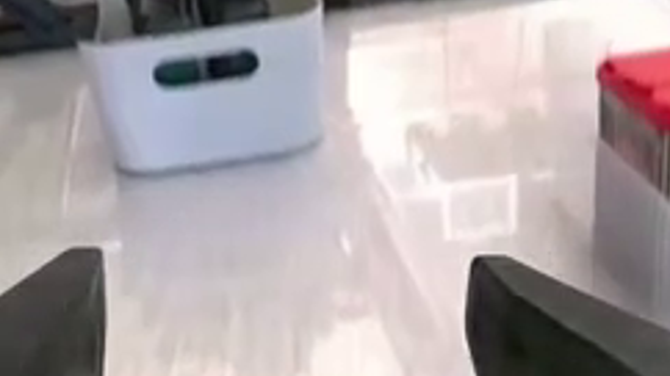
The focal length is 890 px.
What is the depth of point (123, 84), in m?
0.509
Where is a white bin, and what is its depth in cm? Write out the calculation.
Pixel: (197, 87)
Opposite edges: (89, 73), (324, 39)
Size in pixels = √((324 − 89)² + (73 − 39)²) = 237 px
Actual size ≈ 13.6 cm
Depth = focal length × actual size / size in pixels = 890 × 13.6 / 237 = 51.1 cm
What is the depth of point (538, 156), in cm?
48.4
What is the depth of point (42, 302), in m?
0.089
